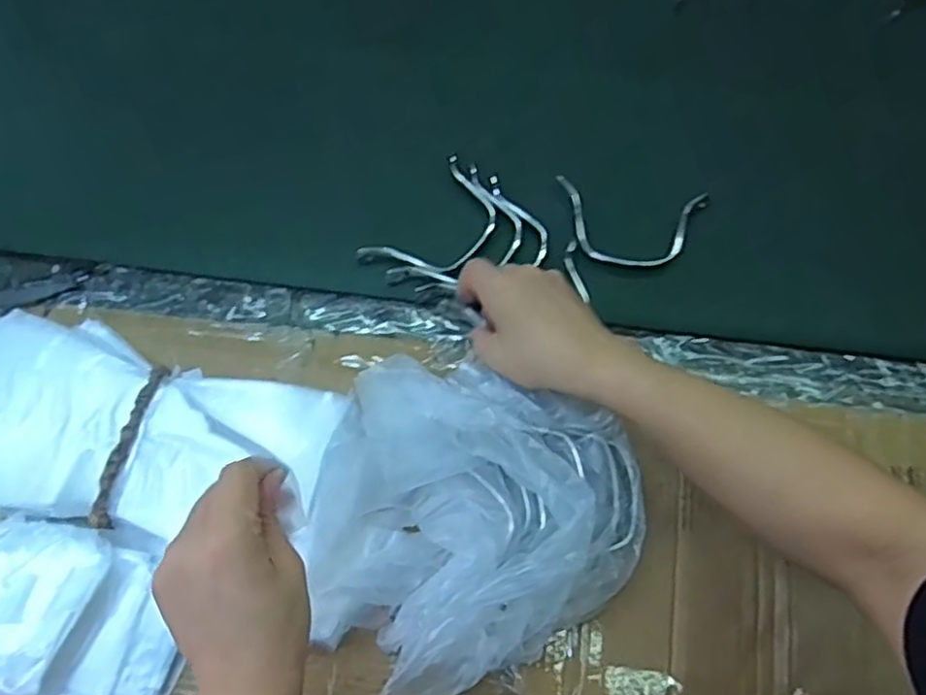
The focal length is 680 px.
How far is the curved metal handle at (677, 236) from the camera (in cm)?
55.0
